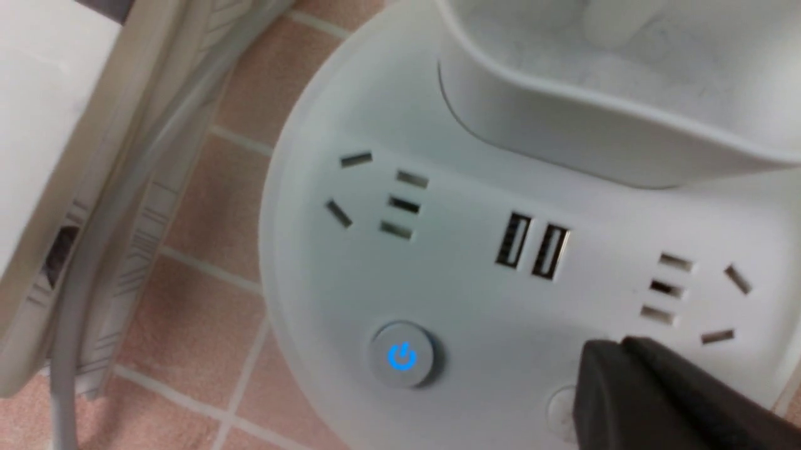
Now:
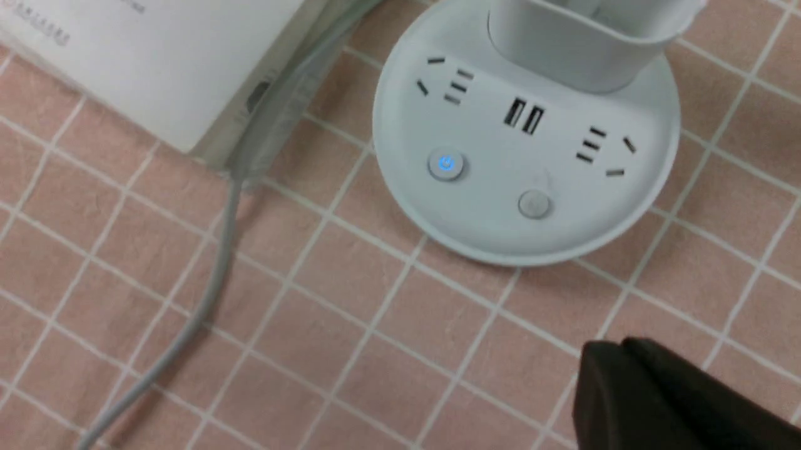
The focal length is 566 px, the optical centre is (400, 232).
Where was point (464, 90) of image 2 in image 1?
[415, 209]
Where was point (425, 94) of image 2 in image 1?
[346, 224]
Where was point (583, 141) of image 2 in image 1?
[650, 282]
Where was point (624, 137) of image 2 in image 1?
[727, 267]
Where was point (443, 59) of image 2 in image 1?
[368, 154]
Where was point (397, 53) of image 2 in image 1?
[286, 152]
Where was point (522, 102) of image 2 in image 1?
[524, 218]
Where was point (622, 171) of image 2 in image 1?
[730, 333]
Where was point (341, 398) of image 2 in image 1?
out of view
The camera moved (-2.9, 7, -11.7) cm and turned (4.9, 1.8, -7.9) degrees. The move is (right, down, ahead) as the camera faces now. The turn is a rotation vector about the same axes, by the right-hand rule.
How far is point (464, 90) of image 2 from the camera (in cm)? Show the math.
Same point in image 1: (415, 209)
Lens distortion: small
Corrected for the turn = (415, 209) rotated by (-4.9, -1.8, 7.9) degrees = (397, 258)
Disparity in y = 258 - 90 = 168 px
Pixels from centre = 258 - 232 = 26 px
Depth = (focal length * move down - pixels from centre * move ahead) / disparity = (566 * 7 - 26 * (-11.7)) / 168 = (3962 - (-304.2)) / 168 = 4266.2 / 168 = 25.4 cm
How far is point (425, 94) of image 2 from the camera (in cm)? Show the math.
Same point in image 1: (346, 224)
Lens distortion: small
Corrected for the turn = (346, 224) rotated by (-4.9, -1.8, 7.9) degrees = (326, 264)
Disparity in y = 264 - 94 = 170 px
Pixels from centre = 264 - 232 = 32 px
Depth = (focal length * move down - pixels from centre * move ahead) / disparity = (566 * 7 - 32 * (-11.7)) / 170 = (3962 - (-374.4)) / 170 = 4336.4 / 170 = 25.5 cm
